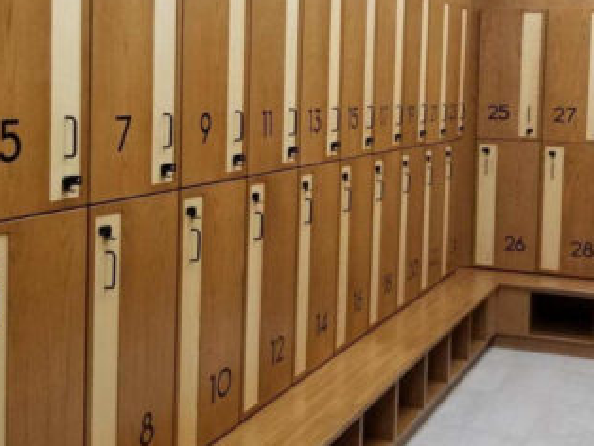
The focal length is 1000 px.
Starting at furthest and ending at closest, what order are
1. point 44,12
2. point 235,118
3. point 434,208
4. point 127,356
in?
point 434,208, point 235,118, point 127,356, point 44,12

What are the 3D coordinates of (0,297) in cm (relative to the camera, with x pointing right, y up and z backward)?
(-76, -19, -266)

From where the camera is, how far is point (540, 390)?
5.95 metres

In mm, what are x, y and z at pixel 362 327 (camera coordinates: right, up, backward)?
(350, -562, -5350)

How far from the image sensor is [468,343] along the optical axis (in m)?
6.31

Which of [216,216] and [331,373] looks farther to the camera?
[331,373]

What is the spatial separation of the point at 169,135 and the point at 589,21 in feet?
14.4

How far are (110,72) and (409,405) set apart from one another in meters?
2.92

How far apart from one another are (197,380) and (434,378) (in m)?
2.47

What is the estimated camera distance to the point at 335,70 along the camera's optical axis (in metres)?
4.78

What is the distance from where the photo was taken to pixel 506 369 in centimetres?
635

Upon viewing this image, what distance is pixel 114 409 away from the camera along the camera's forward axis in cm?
320

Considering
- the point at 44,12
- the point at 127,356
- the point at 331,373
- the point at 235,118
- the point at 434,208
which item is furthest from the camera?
the point at 434,208

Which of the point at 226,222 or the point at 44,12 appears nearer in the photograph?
the point at 44,12

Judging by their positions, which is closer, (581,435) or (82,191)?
(82,191)

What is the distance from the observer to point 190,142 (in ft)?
11.5

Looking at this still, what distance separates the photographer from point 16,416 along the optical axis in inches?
109

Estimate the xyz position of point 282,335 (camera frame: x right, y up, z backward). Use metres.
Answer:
(-0.06, -0.49, -4.38)

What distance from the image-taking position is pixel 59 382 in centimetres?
293

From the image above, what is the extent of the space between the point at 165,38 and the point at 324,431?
1644mm

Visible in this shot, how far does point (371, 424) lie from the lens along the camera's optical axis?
489 centimetres

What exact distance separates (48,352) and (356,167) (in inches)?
100

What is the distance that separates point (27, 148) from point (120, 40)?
54cm
